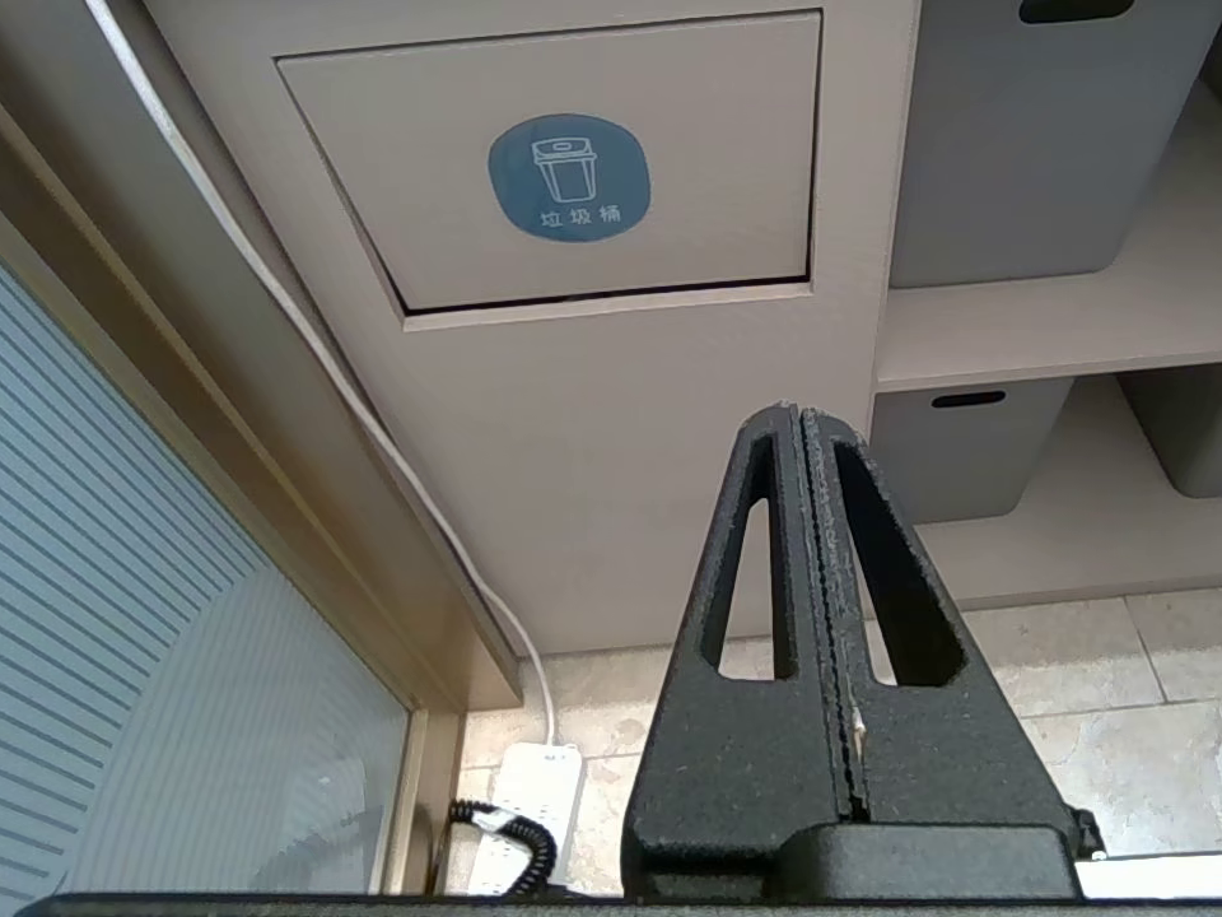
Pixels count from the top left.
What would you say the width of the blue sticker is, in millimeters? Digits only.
98
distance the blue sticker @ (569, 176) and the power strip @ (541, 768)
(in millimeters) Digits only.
673
